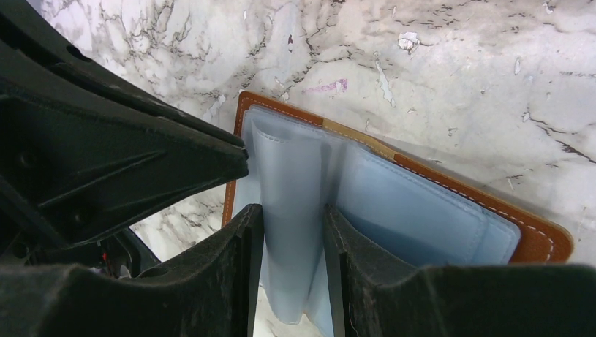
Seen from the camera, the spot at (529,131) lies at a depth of 10 centimeters.
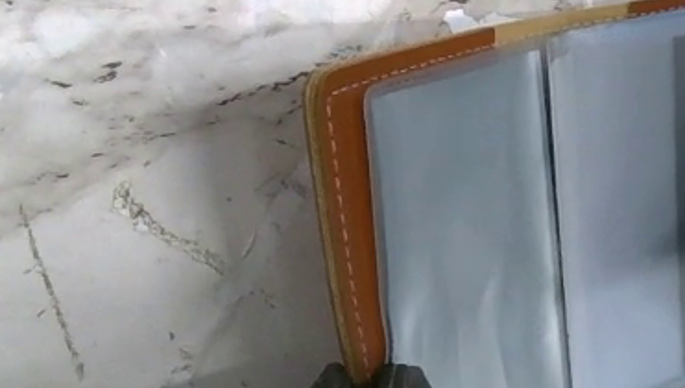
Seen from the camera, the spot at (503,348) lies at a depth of 17 centimeters.
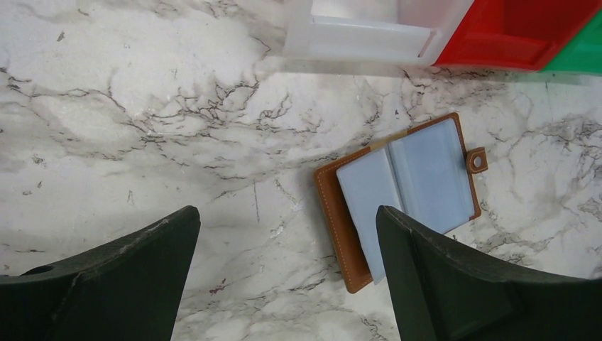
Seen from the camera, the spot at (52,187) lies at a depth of 18 centimeters.
